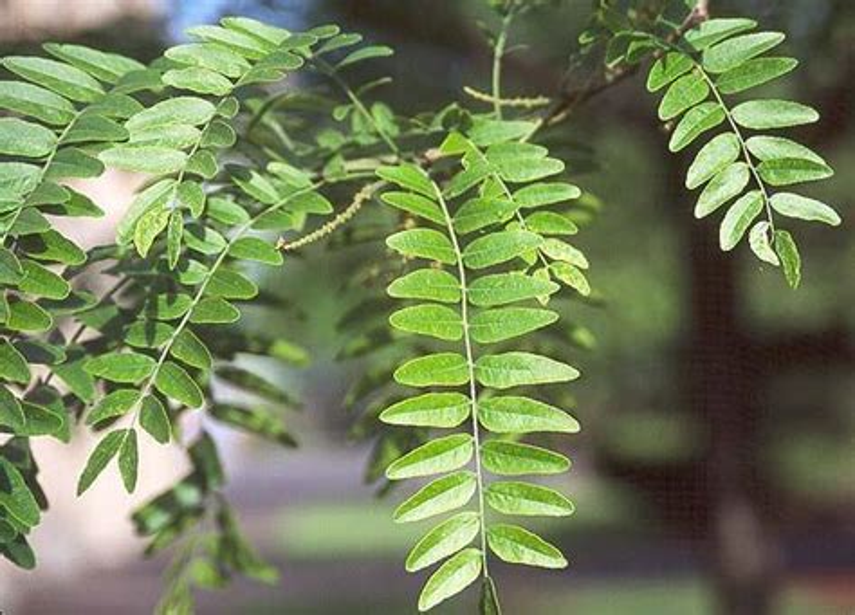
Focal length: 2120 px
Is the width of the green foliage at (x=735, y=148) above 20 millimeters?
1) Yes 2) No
1
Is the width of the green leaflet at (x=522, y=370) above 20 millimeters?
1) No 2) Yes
1
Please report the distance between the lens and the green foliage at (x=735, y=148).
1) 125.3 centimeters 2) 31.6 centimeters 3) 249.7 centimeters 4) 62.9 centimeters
4
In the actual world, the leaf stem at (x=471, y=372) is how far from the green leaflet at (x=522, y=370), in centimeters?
1.5 centimeters
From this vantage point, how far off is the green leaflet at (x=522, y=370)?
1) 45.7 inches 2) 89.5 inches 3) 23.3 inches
3
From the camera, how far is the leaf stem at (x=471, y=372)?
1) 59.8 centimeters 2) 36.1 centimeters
1
